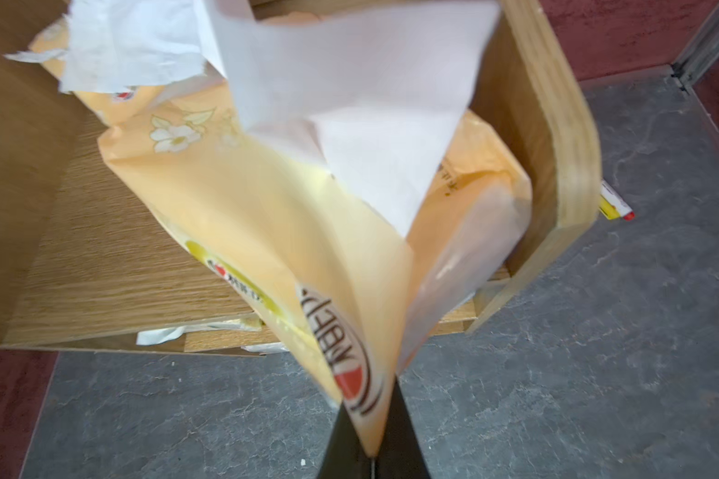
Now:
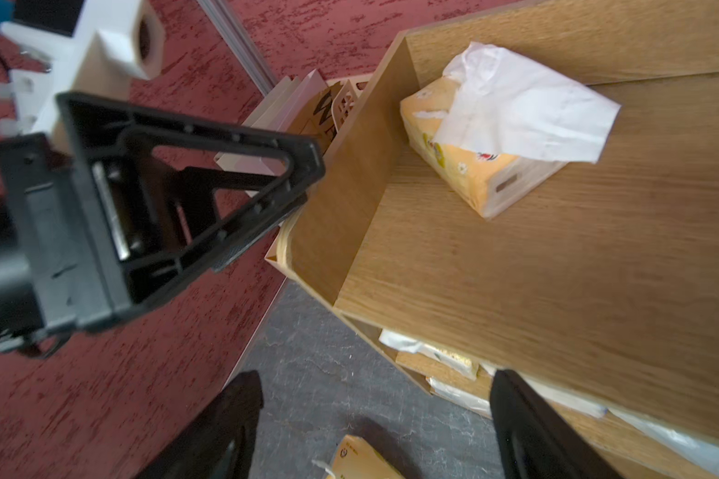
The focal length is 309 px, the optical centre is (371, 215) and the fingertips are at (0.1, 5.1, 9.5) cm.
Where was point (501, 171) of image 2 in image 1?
[146, 109]
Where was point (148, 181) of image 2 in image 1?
out of view
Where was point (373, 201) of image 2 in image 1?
[42, 189]
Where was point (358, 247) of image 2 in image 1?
[33, 254]
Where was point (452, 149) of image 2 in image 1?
[87, 95]
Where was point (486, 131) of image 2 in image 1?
[117, 64]
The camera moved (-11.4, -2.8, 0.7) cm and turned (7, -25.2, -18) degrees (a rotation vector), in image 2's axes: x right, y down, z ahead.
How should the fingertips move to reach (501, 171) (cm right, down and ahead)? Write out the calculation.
In image 1: (146, 109)
Lens distortion: small
With the camera's turn undone = (146, 109) rotated by (-7, 25.2, 18) degrees = (342, 130)
Parallax in x = 342 - 501 = -159 px
Pixels from centre = 342 - 371 = -29 px
Depth = (focal length * move right - pixels from centre * move ahead) / parallax = (309 * (-11.4) - (-29) * 0.7) / (-159) = (-3522.6 - (-20.3)) / (-159) = -3502.3 / (-159) = 22.0 cm
Right of the camera: about 9.3 cm
Down from the camera: about -2.9 cm
From the fingertips = (right, down, depth) - fingertips = (9.3, -2.9, 22.0) - (0.1, 5.1, 9.5) = (9.2, -8.0, 12.5) cm
Would the fingertips close on that exact spot? no
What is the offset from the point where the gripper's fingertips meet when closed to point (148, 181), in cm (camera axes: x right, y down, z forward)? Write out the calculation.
In image 1: out of view, so can't triangulate
Estimated depth: about 11.2 cm
Right of the camera = (x - centre x) * depth / focal length = (148 - 371) * 11.2 / 309 = -8.1 cm
Down from the camera = (y - centre y) * depth / focal length = (181 - 215) * 11.2 / 309 = -1.2 cm
From the fingertips = (right, down, depth) - fingertips = (-8.1, -1.2, 11.2) - (0.1, 5.1, 9.5) = (-8.2, -6.3, 1.7) cm
Would the fingertips close on that exact spot? no
